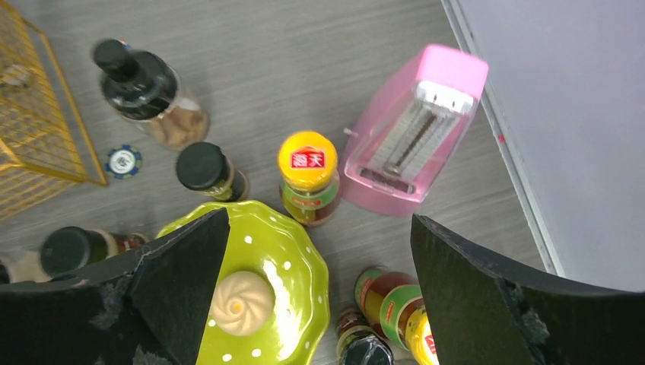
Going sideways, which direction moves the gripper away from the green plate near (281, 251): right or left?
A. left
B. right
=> B. right
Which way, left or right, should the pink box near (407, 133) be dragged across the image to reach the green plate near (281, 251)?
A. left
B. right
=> A. left
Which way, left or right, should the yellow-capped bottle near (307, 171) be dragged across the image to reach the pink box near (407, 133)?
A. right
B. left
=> A. right
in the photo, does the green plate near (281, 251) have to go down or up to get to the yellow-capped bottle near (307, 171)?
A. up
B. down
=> A. up
